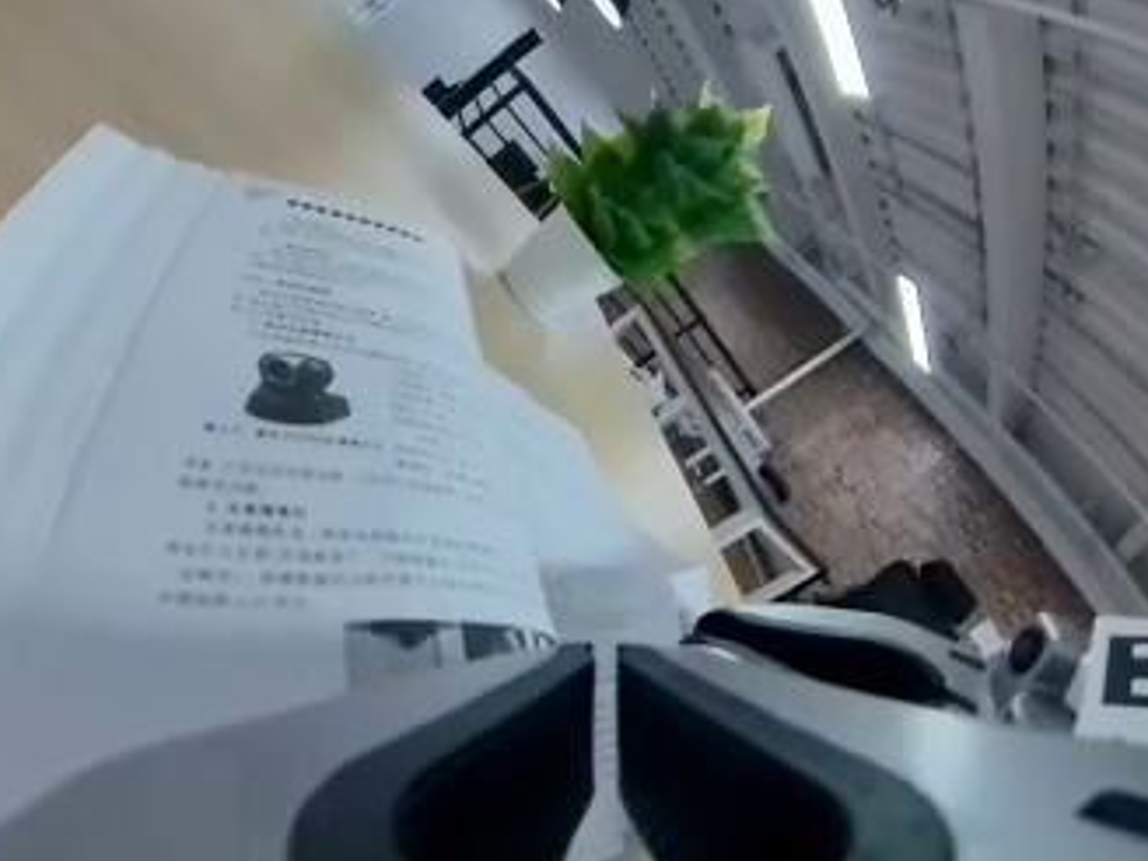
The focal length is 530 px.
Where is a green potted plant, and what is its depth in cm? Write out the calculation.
Position in the image: (659, 194)
Edges: (523, 246), (755, 156)
Apparent size = √((755 − 523)² + (246 − 156)²) = 249 px
True size ≈ 24.3 cm
Depth = focal length × true size ÷ apparent size = 530 × 24.3 ÷ 249 = 51.7 cm
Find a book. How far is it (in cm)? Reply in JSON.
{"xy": [197, 460], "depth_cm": 10.8}
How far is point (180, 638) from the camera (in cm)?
8.0
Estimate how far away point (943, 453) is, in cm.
396.5
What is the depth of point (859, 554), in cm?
386.0
